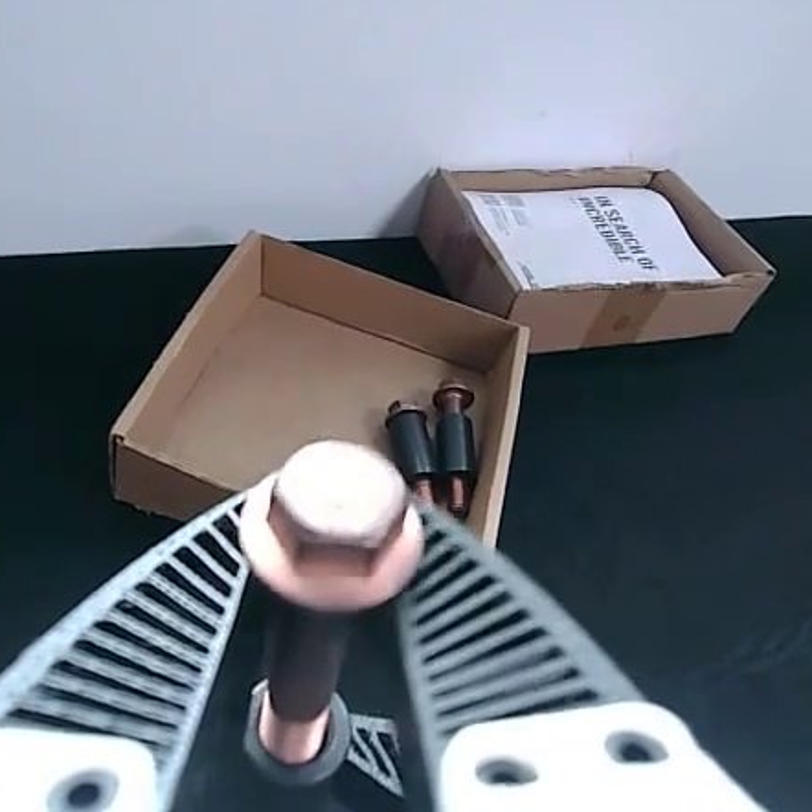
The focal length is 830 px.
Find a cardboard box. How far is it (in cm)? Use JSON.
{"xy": [585, 315], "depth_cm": 48.0}
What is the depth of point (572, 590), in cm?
37.4
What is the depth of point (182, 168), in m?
0.44
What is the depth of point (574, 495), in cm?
41.5
